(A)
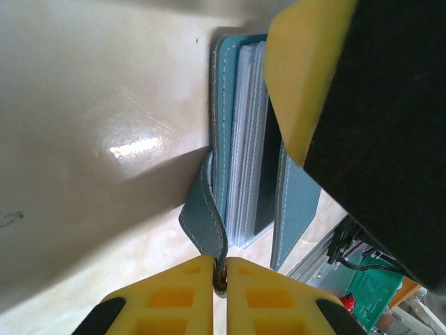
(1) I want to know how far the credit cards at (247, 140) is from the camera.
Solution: 0.108 meters
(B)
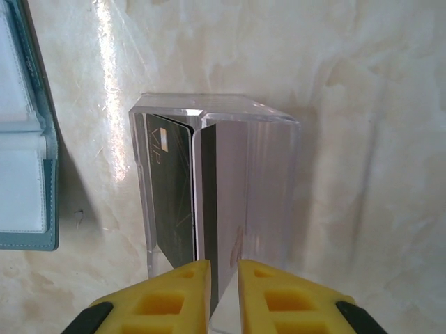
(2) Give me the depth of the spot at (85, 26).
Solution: 0.148 meters
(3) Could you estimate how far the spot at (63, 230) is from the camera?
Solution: 0.200 meters
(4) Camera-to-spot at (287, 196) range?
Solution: 0.163 meters
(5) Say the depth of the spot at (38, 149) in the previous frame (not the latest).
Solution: 0.067 meters
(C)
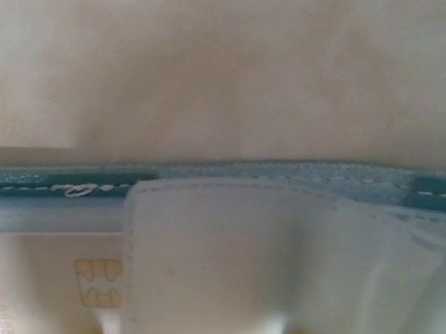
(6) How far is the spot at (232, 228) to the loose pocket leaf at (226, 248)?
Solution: 0.004 meters
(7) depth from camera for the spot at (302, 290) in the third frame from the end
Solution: 0.069 meters
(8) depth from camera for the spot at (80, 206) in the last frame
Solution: 0.083 meters
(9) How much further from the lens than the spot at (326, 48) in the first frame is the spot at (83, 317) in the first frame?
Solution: 0.053 meters
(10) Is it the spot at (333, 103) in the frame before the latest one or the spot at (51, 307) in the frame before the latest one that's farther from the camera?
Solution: the spot at (51, 307) in the frame before the latest one
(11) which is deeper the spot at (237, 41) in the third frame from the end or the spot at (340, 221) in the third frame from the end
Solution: the spot at (340, 221) in the third frame from the end
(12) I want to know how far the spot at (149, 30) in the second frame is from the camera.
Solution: 0.144 meters
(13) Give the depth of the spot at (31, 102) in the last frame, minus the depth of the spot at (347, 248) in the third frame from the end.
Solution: -0.311 meters
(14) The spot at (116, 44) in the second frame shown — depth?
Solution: 0.149 meters
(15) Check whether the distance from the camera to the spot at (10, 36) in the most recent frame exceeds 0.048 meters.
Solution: yes
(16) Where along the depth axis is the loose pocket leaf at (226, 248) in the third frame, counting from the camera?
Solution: 0.086 meters
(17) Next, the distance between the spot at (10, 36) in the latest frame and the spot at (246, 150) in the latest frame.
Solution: 0.044 meters
